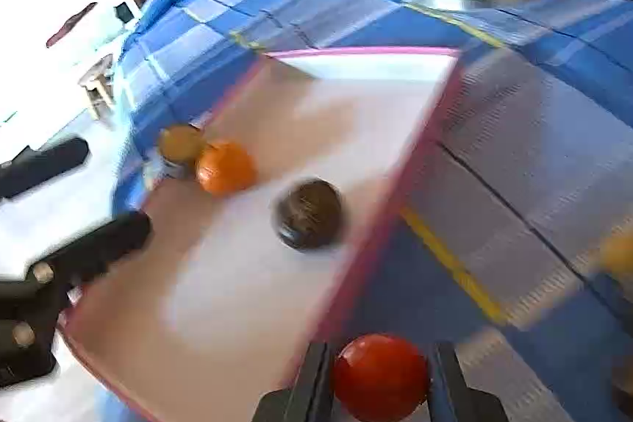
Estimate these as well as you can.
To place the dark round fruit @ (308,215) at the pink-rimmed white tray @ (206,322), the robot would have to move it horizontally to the left in the image.
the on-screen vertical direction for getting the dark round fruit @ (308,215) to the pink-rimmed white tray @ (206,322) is down
